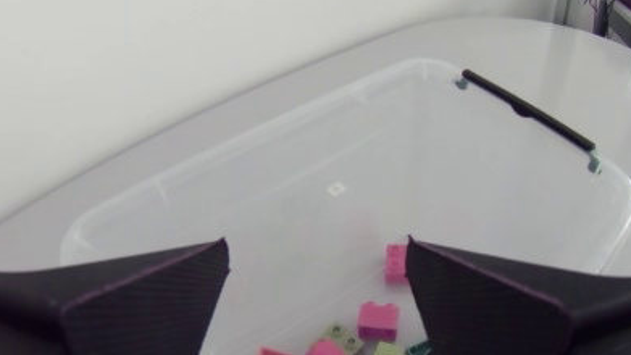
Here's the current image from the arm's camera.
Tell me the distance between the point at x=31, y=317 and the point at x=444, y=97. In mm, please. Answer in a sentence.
They're about 265 mm apart.

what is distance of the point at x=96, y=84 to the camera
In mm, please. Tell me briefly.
Roughly 438 mm from the viewpoint.

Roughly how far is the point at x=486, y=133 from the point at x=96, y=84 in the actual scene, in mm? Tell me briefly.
Estimated: 486 mm.

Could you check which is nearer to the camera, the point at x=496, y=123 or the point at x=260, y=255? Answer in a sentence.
Pretty sure it's the point at x=496, y=123.

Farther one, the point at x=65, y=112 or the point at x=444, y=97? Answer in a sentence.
I'd go with the point at x=65, y=112.

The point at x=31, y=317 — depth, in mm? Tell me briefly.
Somewhere near 39 mm.

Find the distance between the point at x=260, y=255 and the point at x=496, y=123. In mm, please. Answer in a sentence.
It's about 187 mm.

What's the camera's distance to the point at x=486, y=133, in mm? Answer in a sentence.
That's 232 mm.

